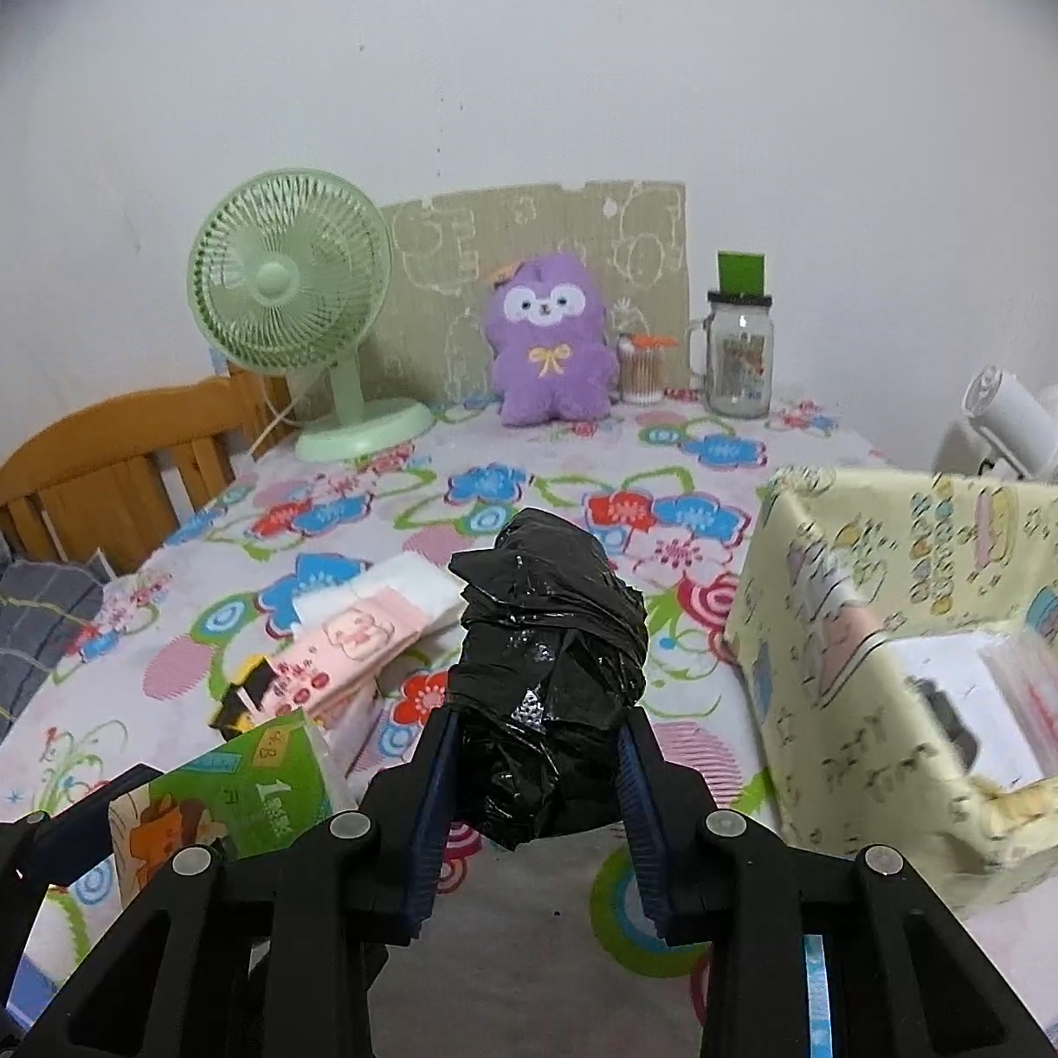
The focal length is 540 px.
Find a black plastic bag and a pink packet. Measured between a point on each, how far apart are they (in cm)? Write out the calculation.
Black plastic bag: at (547, 674), depth ≈ 11.3 cm
Pink packet: at (340, 654), depth ≈ 22.4 cm
Gap in the image plane ≈ 8.9 cm
Depth gap = 22.4 - 11.3 = 11.1 cm
Distance = √(gap in the image plane² + depth gap²) = √(8.9² + 11.1²) = 14.2 cm
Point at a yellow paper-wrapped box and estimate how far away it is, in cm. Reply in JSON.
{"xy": [860, 560], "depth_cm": 19.9}
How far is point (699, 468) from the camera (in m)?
0.43
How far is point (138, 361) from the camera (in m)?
0.62
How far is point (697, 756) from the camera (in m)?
0.20
